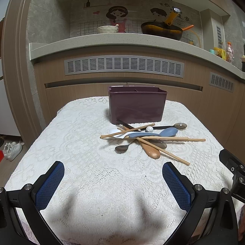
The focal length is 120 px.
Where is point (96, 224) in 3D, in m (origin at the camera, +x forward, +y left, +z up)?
(0.122, 0.035, -0.154)

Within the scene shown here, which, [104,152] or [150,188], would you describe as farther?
[104,152]

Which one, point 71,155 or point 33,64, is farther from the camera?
point 33,64

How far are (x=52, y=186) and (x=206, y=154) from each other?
0.347 metres

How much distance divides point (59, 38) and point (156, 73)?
0.800m

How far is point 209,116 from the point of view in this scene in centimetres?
62.2

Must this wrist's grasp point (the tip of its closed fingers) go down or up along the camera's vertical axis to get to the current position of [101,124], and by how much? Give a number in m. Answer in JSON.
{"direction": "up", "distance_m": 0.035}

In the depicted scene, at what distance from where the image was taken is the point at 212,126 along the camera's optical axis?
2.173 ft

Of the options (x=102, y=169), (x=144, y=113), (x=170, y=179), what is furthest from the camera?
(x=144, y=113)

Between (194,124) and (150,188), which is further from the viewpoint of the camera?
(194,124)

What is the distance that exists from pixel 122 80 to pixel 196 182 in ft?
1.661

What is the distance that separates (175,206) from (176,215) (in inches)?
0.72

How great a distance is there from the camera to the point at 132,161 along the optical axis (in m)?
0.241

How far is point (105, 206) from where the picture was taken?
15.2 centimetres

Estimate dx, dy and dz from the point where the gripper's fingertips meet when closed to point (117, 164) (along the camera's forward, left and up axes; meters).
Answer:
(0.104, -0.002, -0.047)

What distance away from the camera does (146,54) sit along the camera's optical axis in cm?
46.6

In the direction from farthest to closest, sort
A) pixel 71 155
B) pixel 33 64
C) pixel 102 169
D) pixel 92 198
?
pixel 33 64 > pixel 71 155 > pixel 102 169 > pixel 92 198

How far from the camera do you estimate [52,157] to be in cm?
23.1

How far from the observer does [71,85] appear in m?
0.529

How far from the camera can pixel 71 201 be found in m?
0.150

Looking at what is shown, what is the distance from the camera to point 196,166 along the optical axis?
22.0 centimetres

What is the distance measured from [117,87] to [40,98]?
0.487 meters

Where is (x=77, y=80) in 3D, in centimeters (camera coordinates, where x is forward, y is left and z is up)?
(52.3, 22.3, 21.5)

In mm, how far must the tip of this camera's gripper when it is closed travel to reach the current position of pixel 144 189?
110

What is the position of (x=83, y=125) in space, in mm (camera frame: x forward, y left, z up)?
(364, 127, -8)

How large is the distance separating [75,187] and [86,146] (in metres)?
0.120

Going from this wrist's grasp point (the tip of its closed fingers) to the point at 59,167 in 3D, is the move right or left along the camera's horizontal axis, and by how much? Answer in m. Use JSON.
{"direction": "left", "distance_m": 0.048}
